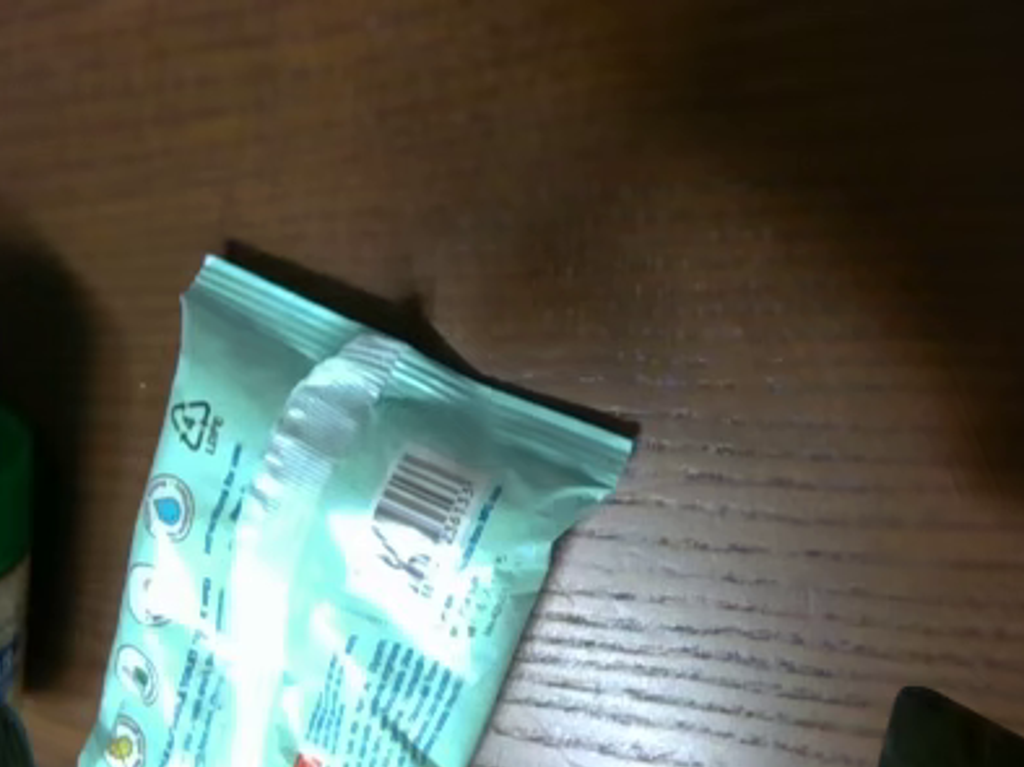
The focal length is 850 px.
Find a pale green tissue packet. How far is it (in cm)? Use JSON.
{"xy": [365, 495], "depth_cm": 14.0}
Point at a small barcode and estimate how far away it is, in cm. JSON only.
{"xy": [430, 490], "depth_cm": 13.9}
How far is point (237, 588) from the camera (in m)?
0.15
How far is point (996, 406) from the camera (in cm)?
11.9
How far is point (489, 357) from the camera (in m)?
0.15
